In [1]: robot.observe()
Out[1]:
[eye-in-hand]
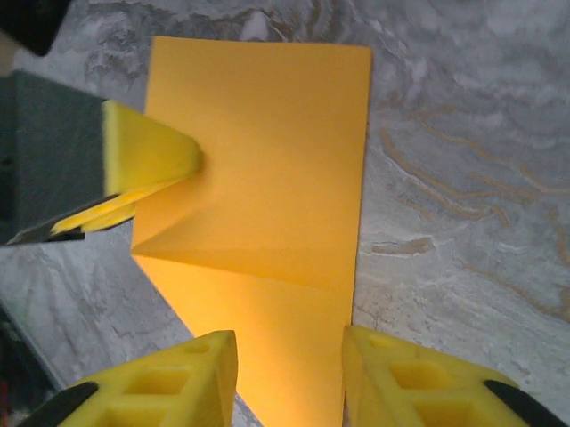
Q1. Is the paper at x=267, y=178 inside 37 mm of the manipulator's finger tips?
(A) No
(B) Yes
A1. A

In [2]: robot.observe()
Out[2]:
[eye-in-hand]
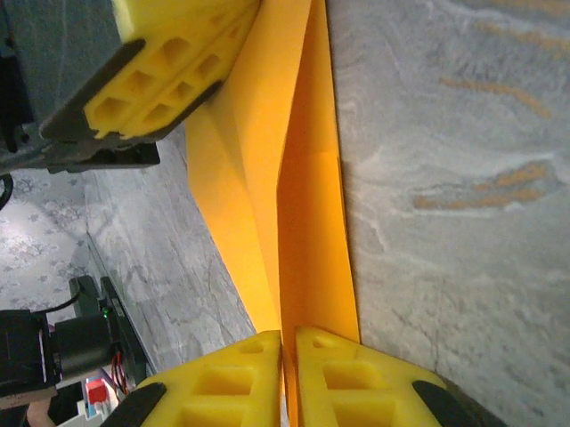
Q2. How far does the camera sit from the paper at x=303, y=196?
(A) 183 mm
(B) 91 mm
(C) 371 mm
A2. B

